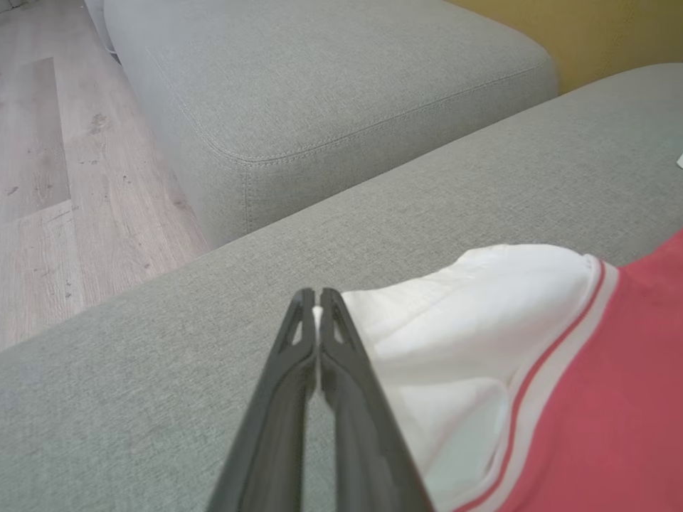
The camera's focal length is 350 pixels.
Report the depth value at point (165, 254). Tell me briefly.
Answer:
Maybe 714 mm.
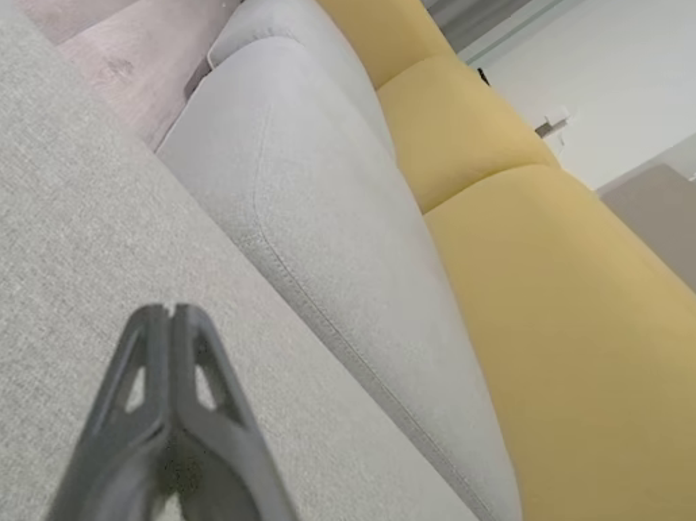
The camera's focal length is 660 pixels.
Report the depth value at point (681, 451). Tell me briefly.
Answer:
Maybe 903 mm.
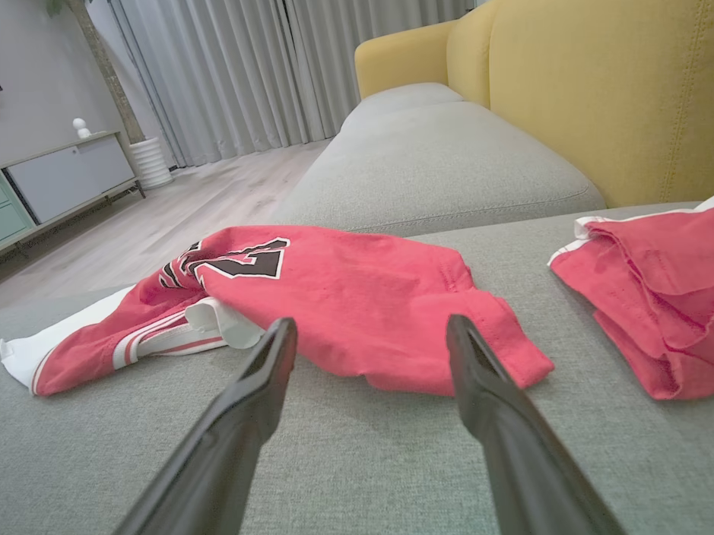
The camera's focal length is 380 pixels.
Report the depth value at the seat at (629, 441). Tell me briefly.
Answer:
Maybe 154 mm.
